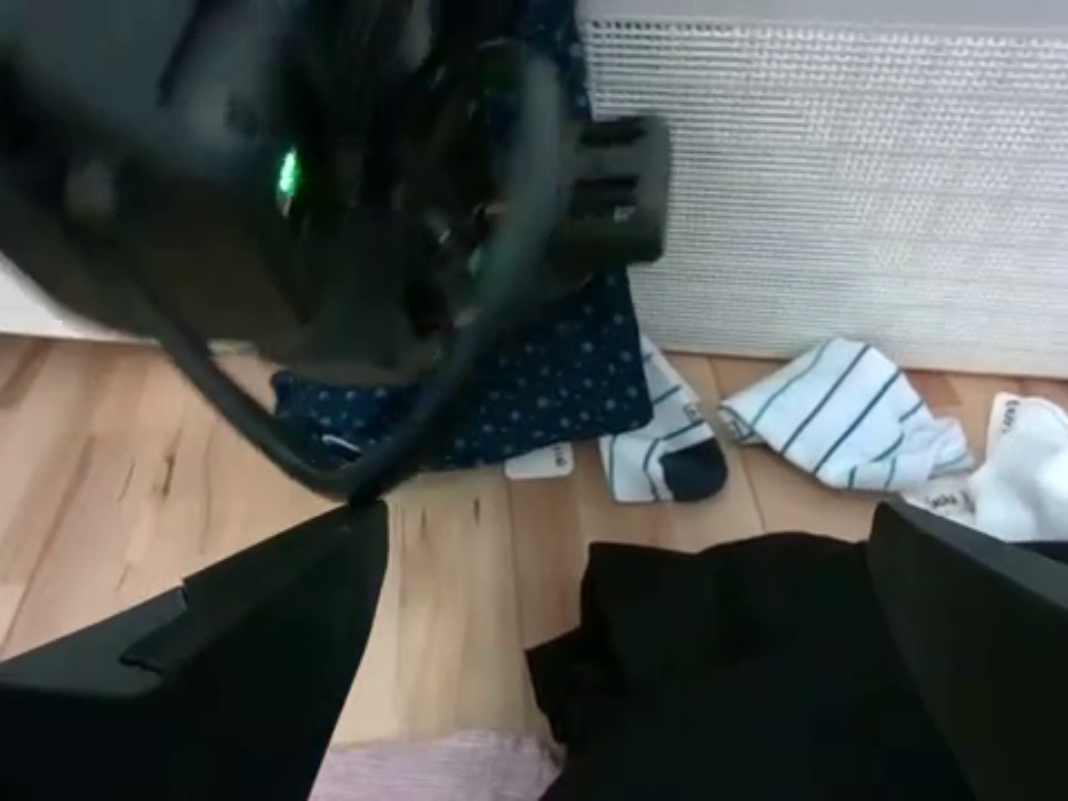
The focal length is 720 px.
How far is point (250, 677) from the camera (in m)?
0.070
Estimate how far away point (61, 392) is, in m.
0.418
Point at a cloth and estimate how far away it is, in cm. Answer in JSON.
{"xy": [839, 412], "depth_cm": 36.1}
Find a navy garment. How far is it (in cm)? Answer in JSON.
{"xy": [564, 392], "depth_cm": 34.9}
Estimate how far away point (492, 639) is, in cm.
31.6
